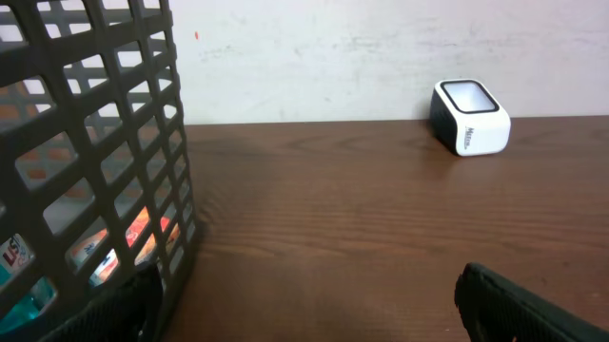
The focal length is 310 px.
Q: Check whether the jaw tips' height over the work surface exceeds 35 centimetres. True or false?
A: false
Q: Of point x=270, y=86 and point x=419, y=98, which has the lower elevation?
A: point x=419, y=98
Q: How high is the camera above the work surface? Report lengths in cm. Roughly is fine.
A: 24
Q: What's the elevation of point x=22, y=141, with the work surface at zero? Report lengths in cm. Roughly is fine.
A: 20
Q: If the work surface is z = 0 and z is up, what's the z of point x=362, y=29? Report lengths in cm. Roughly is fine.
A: 17
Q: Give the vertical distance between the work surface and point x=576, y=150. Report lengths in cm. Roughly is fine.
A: 0
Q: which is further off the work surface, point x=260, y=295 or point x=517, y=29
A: point x=517, y=29
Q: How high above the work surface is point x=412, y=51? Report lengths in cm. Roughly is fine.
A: 13
